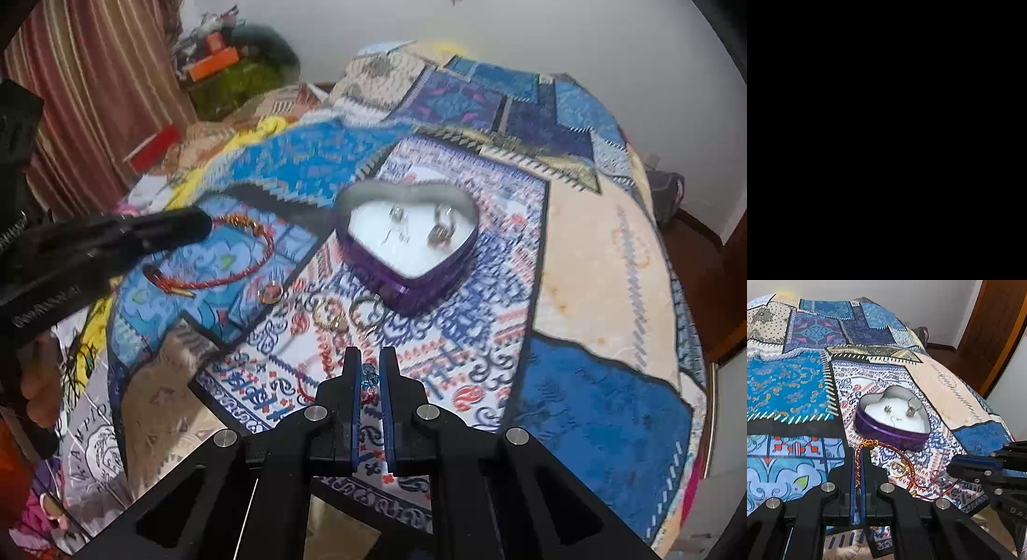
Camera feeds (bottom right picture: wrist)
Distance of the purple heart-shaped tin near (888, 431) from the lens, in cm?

approx. 20.8 cm

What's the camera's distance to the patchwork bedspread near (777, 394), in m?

approx. 0.234 m

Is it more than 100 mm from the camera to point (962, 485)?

yep

